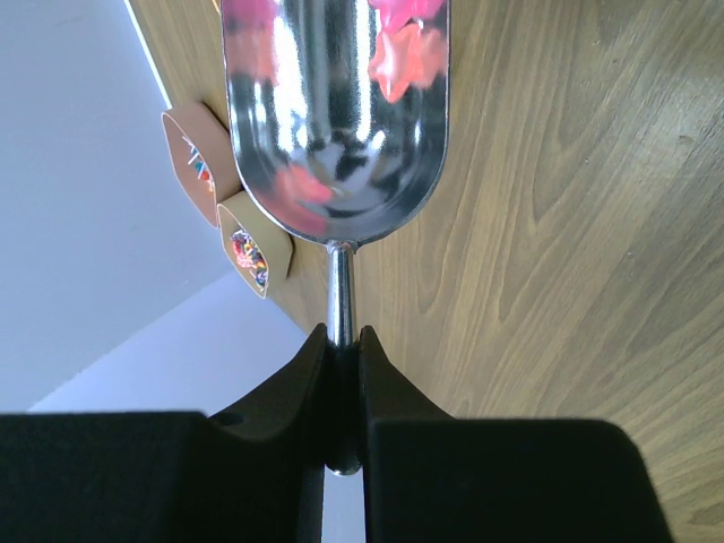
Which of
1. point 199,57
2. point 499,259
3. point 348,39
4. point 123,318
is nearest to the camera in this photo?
point 348,39

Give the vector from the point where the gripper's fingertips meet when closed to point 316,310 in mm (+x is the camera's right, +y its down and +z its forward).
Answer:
(-64, 30, 494)

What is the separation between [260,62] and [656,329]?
8.36 inches

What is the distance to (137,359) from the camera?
818 mm

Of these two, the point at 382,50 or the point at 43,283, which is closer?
the point at 382,50

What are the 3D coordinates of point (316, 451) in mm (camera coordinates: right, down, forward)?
(-10, 38, 95)

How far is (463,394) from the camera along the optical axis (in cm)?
42.9

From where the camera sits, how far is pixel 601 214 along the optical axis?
0.655 ft

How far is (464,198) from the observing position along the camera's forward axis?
26.3 centimetres

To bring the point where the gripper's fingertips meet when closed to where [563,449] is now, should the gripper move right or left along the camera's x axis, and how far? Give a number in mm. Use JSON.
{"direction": "right", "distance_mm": 21}

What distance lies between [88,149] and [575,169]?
611mm

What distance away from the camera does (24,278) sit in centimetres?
61.9

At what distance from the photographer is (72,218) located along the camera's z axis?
0.619 metres

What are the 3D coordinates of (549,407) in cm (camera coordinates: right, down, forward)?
(13.6, 9.7, 32.6)

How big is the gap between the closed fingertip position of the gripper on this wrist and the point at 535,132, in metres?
0.130

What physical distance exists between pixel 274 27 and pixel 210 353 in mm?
791

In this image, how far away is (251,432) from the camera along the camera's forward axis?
6.4 centimetres

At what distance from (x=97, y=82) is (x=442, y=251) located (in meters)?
0.500

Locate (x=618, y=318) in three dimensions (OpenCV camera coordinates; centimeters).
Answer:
(13.1, 2.1, 22.7)

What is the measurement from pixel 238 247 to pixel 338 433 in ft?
1.880

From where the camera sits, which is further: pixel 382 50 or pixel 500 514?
pixel 382 50

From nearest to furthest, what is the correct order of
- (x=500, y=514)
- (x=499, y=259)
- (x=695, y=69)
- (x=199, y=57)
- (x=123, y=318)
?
(x=500, y=514) → (x=695, y=69) → (x=499, y=259) → (x=199, y=57) → (x=123, y=318)

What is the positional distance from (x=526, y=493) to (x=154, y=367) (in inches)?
34.92

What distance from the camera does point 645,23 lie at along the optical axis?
0.145 metres

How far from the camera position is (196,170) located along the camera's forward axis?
2.049ft

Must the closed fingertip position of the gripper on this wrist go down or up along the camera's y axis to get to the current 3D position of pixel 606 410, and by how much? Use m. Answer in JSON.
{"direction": "down", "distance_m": 0.065}

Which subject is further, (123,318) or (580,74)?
(123,318)
